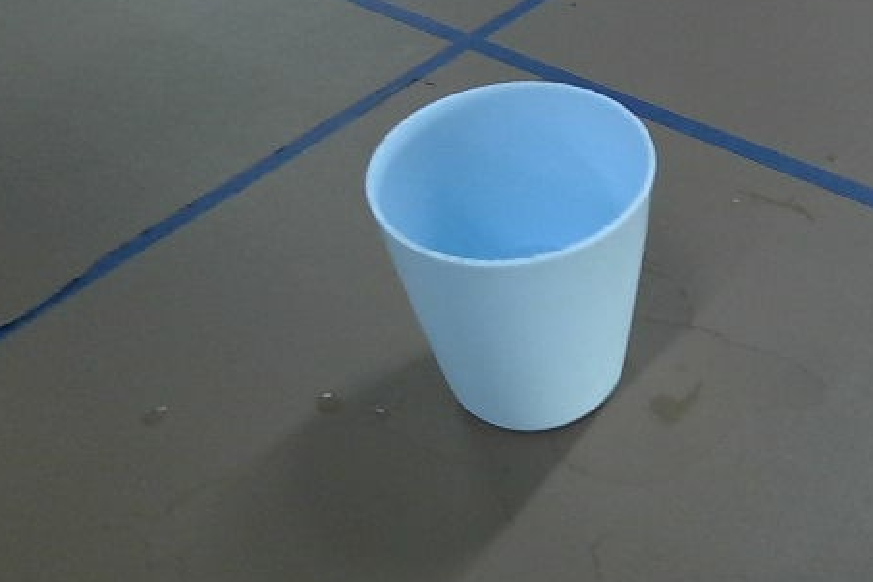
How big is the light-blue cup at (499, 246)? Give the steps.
Physical size ≈ 10.0 cm
Edge pixels: (475, 415), (524, 81)
Apparent size = √((524 - 475)² + (415 - 81)²) = 338 px
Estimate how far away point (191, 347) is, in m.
0.307
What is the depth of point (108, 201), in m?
0.368
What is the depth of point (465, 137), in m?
0.245
